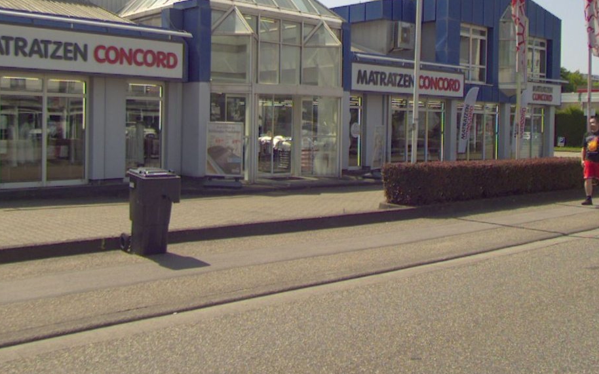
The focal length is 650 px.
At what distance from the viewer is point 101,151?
599 inches

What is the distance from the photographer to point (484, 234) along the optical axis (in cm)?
981

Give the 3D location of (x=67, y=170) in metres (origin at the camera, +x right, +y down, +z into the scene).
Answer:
(-6.55, -0.44, 18.09)

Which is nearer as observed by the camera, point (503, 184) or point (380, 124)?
point (503, 184)

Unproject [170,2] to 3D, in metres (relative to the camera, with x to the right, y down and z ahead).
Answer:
(-3.51, -4.83, 17.19)

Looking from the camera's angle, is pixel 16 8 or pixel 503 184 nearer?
pixel 503 184

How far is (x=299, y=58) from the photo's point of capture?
18784 millimetres

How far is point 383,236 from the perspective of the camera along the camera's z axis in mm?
9277

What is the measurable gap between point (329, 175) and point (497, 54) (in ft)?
38.3

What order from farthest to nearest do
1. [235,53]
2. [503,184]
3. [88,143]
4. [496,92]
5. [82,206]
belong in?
[496,92]
[235,53]
[88,143]
[503,184]
[82,206]

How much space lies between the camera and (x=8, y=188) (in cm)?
1397

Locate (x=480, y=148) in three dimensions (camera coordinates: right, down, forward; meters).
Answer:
(8.52, -1.79, 31.14)

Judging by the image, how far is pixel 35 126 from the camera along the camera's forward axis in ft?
50.6

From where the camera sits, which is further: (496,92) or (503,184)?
(496,92)

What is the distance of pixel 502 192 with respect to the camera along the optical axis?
45.1 ft

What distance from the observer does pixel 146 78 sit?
15.5 metres

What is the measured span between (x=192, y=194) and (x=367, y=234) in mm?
6217

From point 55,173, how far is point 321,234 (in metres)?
11.4

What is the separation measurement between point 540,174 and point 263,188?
6260 mm

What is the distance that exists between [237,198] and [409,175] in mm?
4024

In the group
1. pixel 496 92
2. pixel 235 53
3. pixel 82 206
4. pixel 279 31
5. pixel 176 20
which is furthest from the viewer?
pixel 496 92

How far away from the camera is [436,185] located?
469 inches

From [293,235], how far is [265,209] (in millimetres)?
2952
